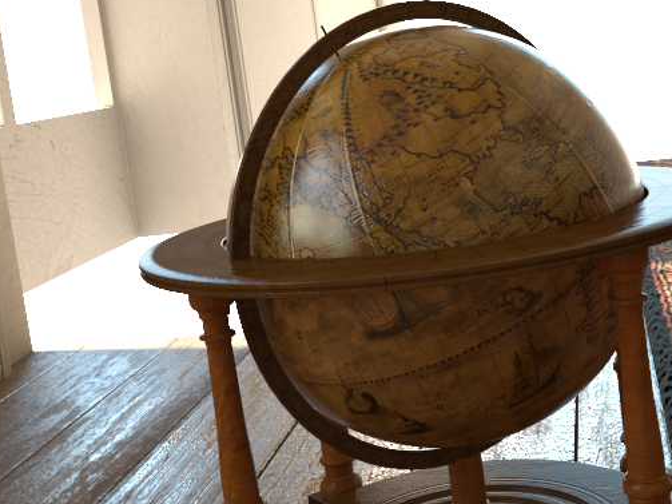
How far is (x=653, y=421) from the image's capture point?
2152mm

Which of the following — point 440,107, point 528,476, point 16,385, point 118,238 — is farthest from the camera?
point 118,238

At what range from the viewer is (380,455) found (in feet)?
8.30

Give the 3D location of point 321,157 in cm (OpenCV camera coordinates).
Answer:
(-3, -18, 223)

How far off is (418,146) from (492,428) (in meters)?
0.60

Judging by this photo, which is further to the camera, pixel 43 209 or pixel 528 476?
pixel 43 209

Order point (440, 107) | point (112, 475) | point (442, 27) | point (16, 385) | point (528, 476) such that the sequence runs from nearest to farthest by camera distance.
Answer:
point (440, 107)
point (442, 27)
point (528, 476)
point (112, 475)
point (16, 385)

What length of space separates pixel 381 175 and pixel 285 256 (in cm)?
25

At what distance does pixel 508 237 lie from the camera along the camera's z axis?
7.04ft

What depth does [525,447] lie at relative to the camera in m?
3.90

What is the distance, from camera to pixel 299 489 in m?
3.83

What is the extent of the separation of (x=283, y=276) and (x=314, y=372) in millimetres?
328

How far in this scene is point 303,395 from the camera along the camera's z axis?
2459mm

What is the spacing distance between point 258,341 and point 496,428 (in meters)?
0.50

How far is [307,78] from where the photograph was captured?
2.37 metres

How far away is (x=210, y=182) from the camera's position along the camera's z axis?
33.0 feet

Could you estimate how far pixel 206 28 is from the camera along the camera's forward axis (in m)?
9.80

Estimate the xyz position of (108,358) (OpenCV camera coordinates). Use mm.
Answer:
(-1121, 525, 5967)

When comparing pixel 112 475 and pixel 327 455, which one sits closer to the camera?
pixel 327 455

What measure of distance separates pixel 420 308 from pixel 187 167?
806 centimetres

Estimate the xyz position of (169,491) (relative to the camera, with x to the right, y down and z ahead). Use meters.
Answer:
(-0.55, 0.78, 3.98)

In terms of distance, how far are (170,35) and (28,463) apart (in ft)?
19.6

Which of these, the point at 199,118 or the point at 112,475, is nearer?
the point at 112,475
